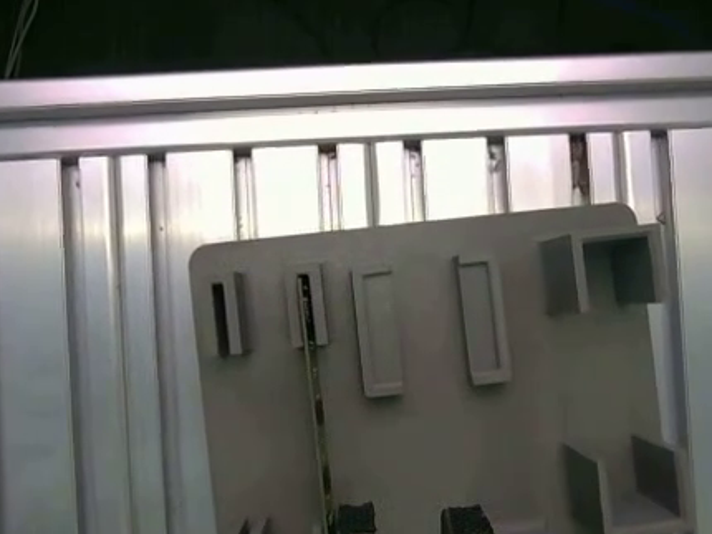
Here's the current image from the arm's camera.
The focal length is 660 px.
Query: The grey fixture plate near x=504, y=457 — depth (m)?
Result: approximately 0.29 m
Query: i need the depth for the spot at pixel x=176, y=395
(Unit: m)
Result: approximately 0.30 m
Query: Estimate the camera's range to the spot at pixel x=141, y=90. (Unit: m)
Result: approximately 0.31 m
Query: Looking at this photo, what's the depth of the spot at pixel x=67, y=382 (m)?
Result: approximately 0.30 m
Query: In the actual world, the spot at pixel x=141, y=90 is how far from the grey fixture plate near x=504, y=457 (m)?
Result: approximately 0.24 m
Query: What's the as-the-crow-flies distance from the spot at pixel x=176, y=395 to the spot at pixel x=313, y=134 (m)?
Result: approximately 0.14 m
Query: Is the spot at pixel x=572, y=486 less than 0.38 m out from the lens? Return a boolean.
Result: true
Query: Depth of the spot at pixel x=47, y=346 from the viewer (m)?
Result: approximately 0.30 m
